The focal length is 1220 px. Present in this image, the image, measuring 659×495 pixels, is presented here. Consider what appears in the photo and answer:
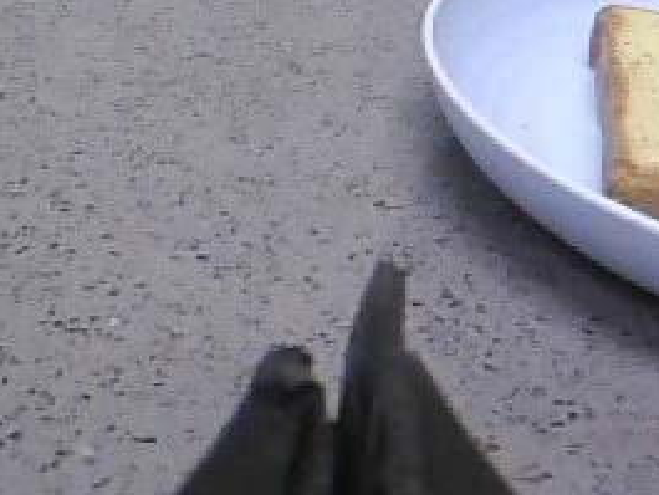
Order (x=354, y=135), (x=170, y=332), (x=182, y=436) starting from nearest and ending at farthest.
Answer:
(x=182, y=436)
(x=170, y=332)
(x=354, y=135)

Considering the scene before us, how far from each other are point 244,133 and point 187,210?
4.4cm

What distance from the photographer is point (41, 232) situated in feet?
0.900

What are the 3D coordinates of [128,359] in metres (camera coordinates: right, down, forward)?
(-0.039, 0.021, 0.238)

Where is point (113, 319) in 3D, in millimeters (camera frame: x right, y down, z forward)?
(-44, 14, 249)

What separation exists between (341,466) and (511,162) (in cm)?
15.8

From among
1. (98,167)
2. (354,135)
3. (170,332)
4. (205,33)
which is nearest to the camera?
(170,332)

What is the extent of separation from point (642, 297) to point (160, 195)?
115 millimetres

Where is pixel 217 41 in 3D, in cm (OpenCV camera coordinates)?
(-3.5, -6.4, 37.8)

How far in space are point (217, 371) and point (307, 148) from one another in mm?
98

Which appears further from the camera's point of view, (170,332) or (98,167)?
(98,167)

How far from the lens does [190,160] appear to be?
31.0cm

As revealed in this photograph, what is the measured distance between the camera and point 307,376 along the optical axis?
4.39 inches

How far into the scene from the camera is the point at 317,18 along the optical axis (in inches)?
15.84

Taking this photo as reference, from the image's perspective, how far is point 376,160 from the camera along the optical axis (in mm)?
319

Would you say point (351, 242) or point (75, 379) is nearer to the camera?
point (75, 379)

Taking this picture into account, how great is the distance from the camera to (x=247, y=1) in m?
0.410

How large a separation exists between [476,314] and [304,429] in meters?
0.162

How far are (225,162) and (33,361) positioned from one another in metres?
0.091

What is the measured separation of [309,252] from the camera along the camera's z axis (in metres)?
0.277

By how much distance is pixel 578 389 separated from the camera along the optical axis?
0.243 metres

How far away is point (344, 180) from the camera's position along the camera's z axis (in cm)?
30.8

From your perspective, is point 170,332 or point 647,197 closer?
point 170,332
